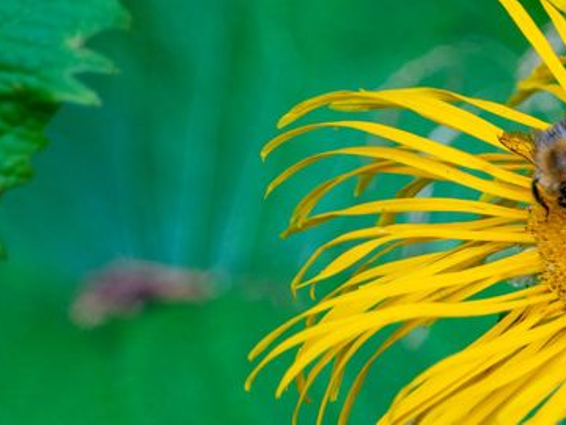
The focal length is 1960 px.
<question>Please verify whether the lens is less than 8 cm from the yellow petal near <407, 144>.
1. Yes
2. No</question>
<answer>2</answer>
